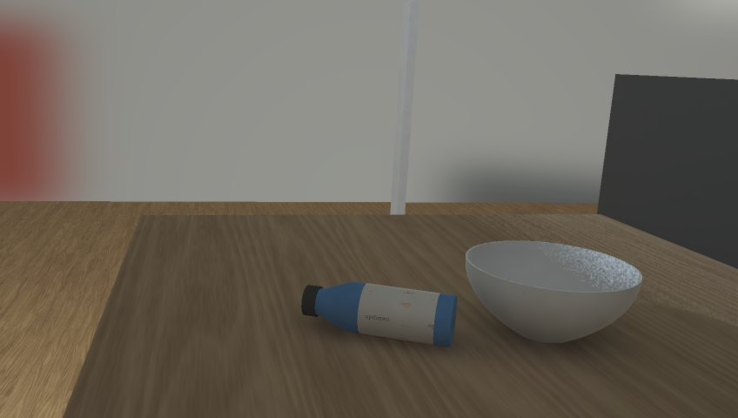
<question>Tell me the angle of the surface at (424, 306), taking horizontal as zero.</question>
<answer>46 degrees</answer>
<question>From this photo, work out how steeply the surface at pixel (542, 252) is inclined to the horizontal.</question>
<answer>79 degrees</answer>
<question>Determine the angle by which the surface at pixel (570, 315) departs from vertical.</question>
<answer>25 degrees</answer>
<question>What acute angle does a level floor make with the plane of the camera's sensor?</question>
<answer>78 degrees</answer>
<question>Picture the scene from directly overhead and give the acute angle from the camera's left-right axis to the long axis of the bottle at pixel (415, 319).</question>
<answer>14 degrees</answer>
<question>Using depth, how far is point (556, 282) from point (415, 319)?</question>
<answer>8.0 inches</answer>
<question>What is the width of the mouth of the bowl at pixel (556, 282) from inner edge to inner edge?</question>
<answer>6.5 inches</answer>
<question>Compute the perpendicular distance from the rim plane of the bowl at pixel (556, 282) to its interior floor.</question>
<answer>2.7 inches</answer>
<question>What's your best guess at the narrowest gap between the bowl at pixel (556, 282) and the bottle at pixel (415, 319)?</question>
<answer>0.8 inches</answer>
